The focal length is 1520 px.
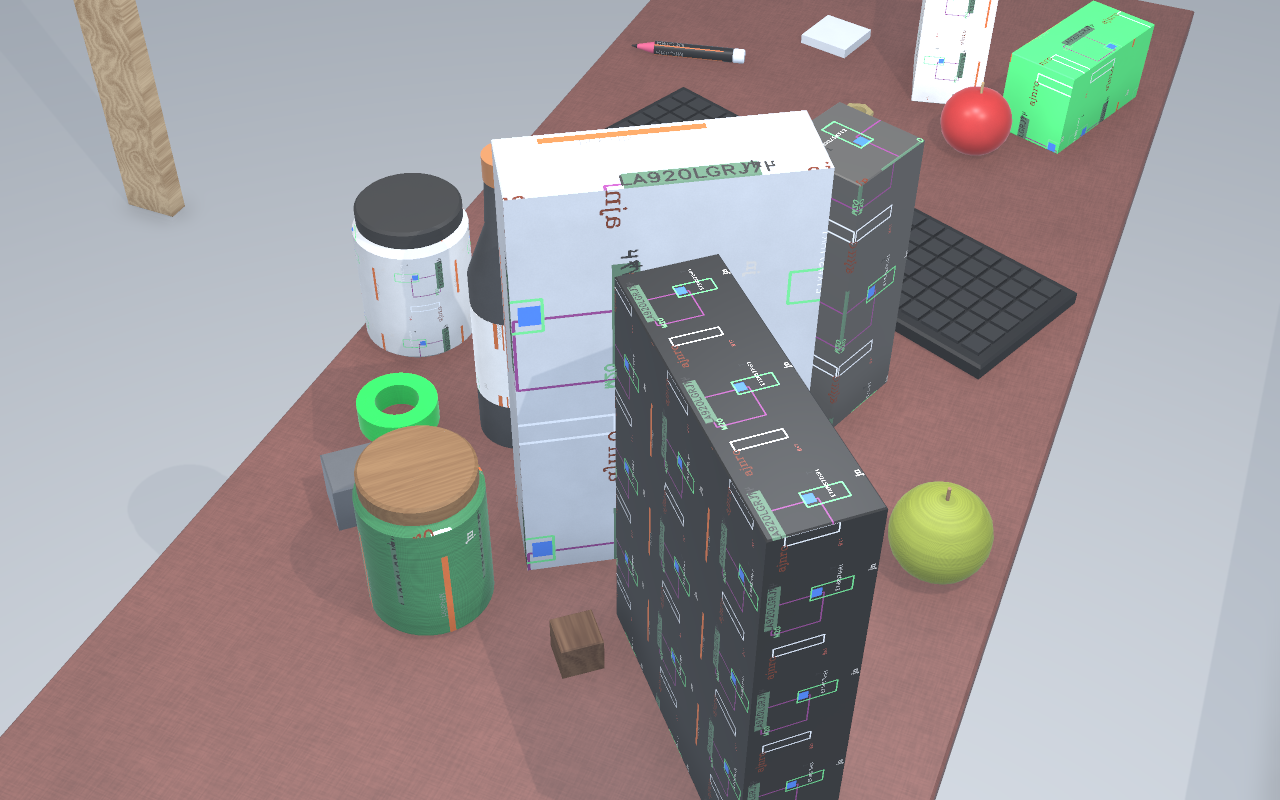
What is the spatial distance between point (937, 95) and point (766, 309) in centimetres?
62.3

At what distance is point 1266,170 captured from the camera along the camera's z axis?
252.0 centimetres

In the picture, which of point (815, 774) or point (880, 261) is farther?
point (880, 261)

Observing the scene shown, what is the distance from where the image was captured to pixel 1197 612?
1.827 m

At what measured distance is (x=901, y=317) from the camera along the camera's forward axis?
1176mm

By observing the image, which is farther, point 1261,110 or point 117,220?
point 1261,110

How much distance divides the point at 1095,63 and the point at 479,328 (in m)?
0.648

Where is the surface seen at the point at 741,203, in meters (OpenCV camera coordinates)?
(0.056, -0.108, 0.830)

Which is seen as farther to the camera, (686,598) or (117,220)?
(117,220)

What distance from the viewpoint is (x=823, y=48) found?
1.499m

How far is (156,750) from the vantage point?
0.899 metres

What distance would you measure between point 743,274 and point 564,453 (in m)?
0.165

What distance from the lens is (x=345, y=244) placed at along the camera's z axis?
2355mm

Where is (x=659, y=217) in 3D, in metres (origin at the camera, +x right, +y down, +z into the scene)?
(0.011, -0.100, 0.826)

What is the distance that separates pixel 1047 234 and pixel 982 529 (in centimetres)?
40.7

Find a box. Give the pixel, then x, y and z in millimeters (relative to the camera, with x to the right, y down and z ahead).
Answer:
[1076, 75], at (381, -283, 1321)

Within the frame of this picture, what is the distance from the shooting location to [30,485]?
6.465ft

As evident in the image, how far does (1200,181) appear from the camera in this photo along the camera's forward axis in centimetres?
249.5
